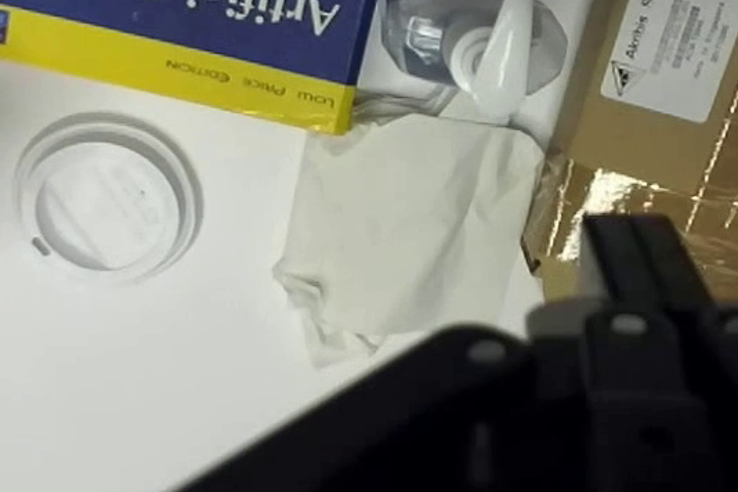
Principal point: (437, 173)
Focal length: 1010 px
1. What would the coordinates of the bottle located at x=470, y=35 be in the camera's reference frame (x right, y up, z backward), in cm?
(1.1, 4.9, -36.5)
2. Give three numbers, x, y, z, in cm: the position of the white lid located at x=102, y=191 relative to the camera, with axes x right, y up, z backward.
(-16.5, -1.0, -49.7)
